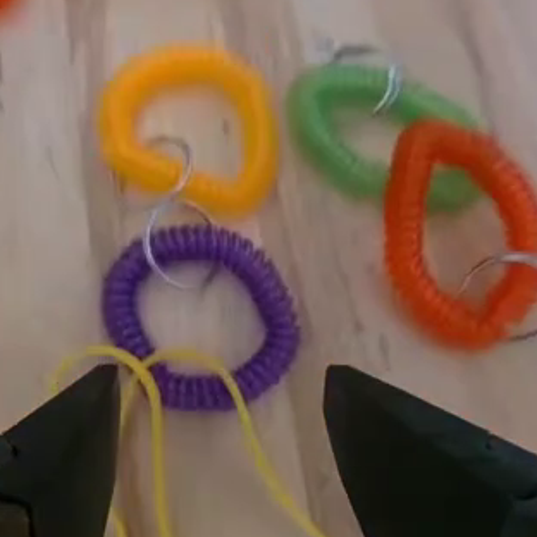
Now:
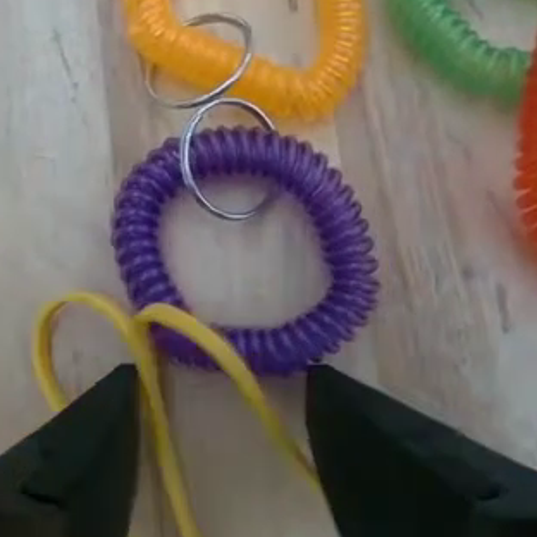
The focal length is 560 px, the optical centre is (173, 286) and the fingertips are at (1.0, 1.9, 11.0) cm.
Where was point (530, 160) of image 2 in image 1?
[393, 245]
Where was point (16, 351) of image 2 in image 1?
[23, 391]
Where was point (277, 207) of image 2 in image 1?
[218, 279]
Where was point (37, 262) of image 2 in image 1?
[36, 322]
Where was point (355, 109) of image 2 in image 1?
[272, 207]
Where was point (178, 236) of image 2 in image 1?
[148, 302]
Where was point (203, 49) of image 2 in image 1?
[158, 164]
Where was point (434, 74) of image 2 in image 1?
[328, 182]
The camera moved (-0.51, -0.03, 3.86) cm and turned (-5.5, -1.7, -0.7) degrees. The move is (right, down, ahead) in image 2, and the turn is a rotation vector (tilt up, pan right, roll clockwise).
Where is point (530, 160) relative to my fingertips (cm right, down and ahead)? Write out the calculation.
In image 1: (393, 245)
Lens distortion: small
Without the rotation = (393, 245) rotated by (5.5, 1.7, 0.7) degrees = (416, 192)
Disparity in x = 416 - 530 = -114 px
Pixels from centre = 416 - 173 = 243 px
Depth = (focal length · move right - pixels from centre · move ahead) / disparity = (560 · (-0.51) - 243 · 3.86) / (-114) = (-285.6 - 937.98) / (-114) = -1223.58 / (-114) = 10.7 cm
Right of the camera = (x - centre x) · depth / focal length = (530 - 173) · 10.7 / 560 = 6.8 cm
Down from the camera = (y - centre y) · depth / focal length = (160 - 286) · 10.7 / 560 = -2.4 cm
Offset = (right, down, depth) - fingertips = (6.8, -2.4, 10.7) - (1.0, 1.9, 11.0) = (5.8, -4.3, -0.3) cm
Between the fingers? no
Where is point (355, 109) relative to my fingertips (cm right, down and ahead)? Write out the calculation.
In image 1: (272, 207)
Lens distortion: small
Without the rotation = (272, 207) rotated by (5.5, 1.7, 0.7) degrees = (293, 152)
Disparity in x = 293 - 355 = -62 px
Pixels from centre = 293 - 173 = 120 px
Depth = (focal length · move right - pixels from centre · move ahead) / disparity = (560 · (-0.51) - 120 · 3.86) / (-62) = (-285.6 - 463.2) / (-62) = -748.8 / (-62) = 12.1 cm
Right of the camera = (x - centre x) · depth / focal length = (355 - 173) · 12.1 / 560 = 3.9 cm
Down from the camera = (y - centre y) · depth / focal length = (109 - 286) · 12.1 / 560 = -3.8 cm
Offset = (right, down, depth) - fingertips = (3.9, -3.8, 12.1) - (1.0, 1.9, 11.0) = (2.9, -5.7, 1.1) cm
Between the fingers? no
